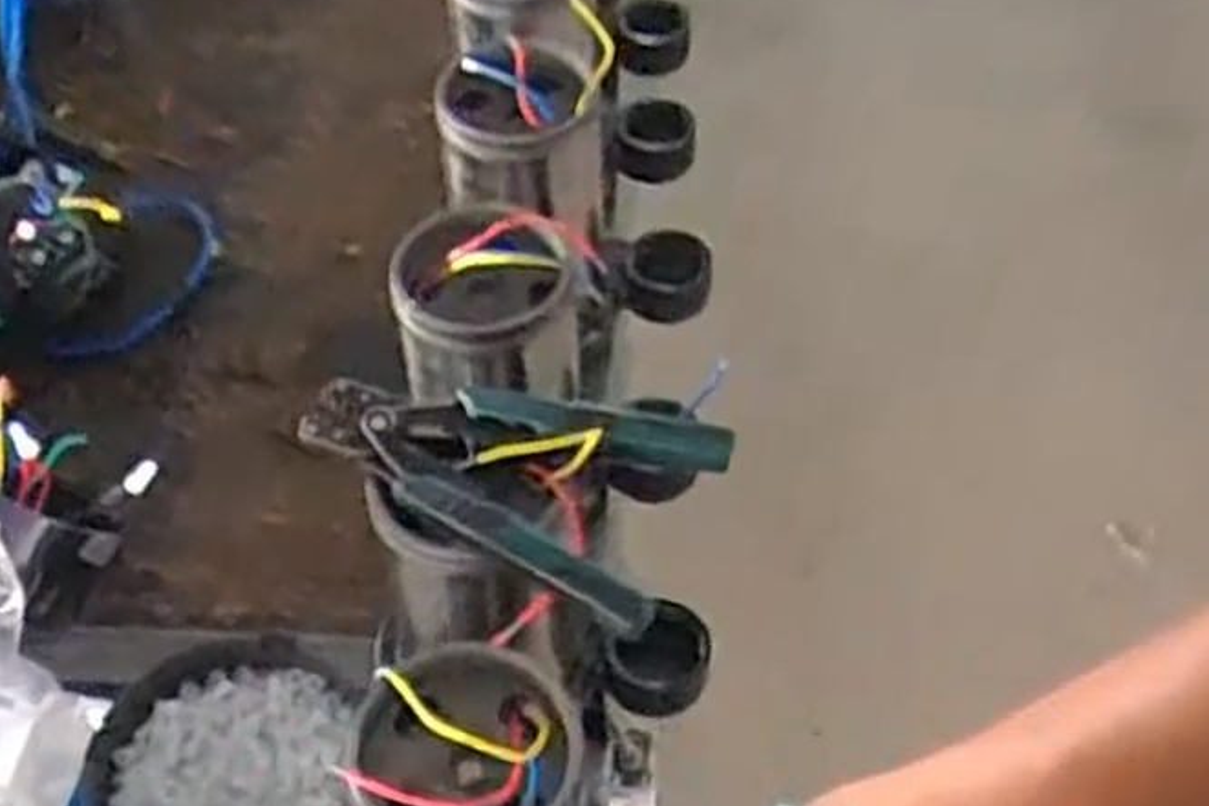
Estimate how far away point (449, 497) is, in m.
0.605
